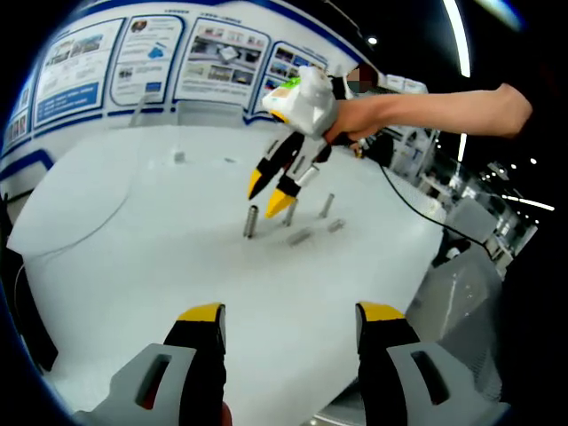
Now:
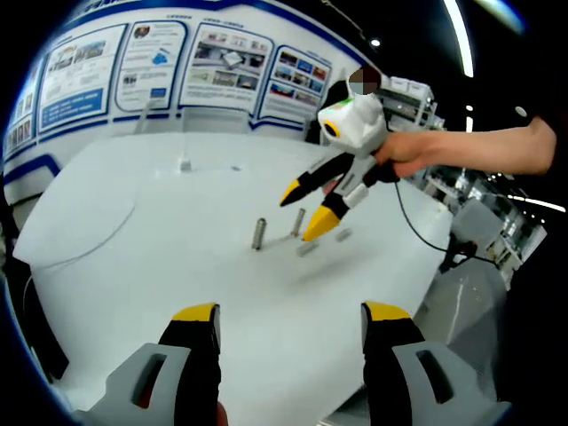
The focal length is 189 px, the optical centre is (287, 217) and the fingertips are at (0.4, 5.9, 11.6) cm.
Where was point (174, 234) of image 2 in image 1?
[166, 223]
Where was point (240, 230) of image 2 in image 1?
[230, 218]
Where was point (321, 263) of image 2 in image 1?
[313, 252]
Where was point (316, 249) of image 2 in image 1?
[307, 239]
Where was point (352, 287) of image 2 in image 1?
[346, 279]
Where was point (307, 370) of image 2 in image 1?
[302, 363]
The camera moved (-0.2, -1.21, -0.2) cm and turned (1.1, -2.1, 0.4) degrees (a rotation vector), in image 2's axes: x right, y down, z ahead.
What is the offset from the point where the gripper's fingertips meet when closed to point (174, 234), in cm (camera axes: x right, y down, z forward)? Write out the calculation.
Match in image 1: (166, 223)
Lens distortion: too large to triangulate
Depth ≈ 27.3 cm
Right of the camera ≈ -18.9 cm
Down from the camera ≈ 2.9 cm
Offset = (right, down, depth) - fingertips = (-18.9, 2.9, 27.3) - (0.4, 5.9, 11.6) = (-19.3, -3.0, 15.7) cm
Between the fingers? no
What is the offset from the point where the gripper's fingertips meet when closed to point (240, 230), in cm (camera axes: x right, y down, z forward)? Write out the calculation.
Match in image 1: (230, 218)
Lens distortion: small
With the camera's turn undone = (230, 218) rotated by (-1.1, 2.1, -0.4) degrees = (237, 222)
Shift in y = 222 - 230 = -8 px, too small to triangulate
Depth ≈ 33.2 cm
Right of the camera ≈ -8.6 cm
Down from the camera ≈ 2.3 cm
Offset = (right, down, depth) - fingertips = (-8.6, 2.3, 33.2) - (0.4, 5.9, 11.6) = (-9.0, -3.6, 21.6) cm
Between the fingers? no
